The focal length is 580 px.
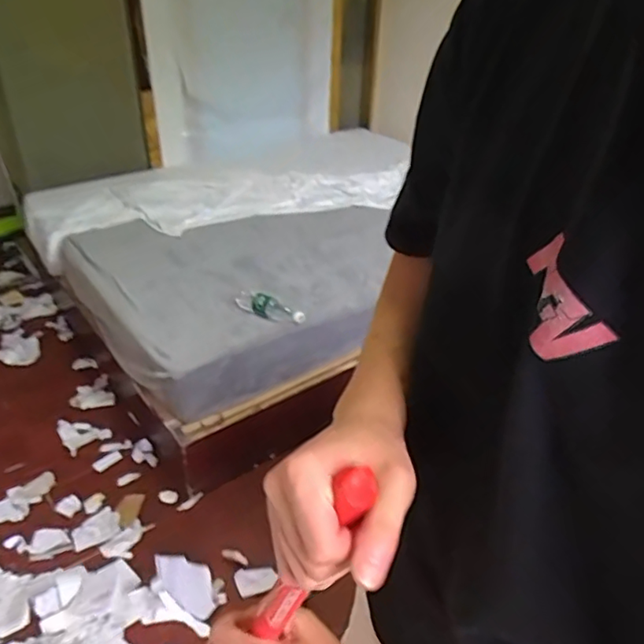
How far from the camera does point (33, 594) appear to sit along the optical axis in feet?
4.571

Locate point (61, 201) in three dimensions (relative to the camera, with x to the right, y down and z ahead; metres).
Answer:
(-1.042, -0.483, 2.305)

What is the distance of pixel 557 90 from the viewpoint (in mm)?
261

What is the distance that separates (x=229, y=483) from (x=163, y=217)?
1.085 metres

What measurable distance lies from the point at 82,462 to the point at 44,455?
0.449 ft

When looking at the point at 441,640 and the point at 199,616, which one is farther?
the point at 199,616

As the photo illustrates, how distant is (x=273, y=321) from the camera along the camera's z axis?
1706 mm

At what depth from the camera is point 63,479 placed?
1675mm

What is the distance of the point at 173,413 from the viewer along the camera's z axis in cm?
160.6

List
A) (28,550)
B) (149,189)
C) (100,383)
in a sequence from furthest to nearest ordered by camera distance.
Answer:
(149,189)
(100,383)
(28,550)

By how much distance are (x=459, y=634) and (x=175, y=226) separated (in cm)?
199.9

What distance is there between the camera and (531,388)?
26.7cm

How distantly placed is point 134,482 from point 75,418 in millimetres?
350

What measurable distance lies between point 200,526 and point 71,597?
35.8cm

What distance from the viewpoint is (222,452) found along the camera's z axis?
165.1 centimetres

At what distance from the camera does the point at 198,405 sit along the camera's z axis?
156.0 centimetres

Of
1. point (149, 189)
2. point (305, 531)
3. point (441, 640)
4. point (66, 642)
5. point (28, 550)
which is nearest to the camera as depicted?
point (305, 531)

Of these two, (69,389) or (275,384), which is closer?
(275,384)

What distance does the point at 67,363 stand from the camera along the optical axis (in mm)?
2120

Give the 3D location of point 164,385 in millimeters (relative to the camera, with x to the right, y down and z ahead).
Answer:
(-422, 170, 1552)

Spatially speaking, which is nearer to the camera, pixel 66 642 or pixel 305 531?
pixel 305 531

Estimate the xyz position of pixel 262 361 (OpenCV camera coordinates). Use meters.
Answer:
(-0.170, 0.114, 1.649)

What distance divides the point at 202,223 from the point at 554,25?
6.893 ft
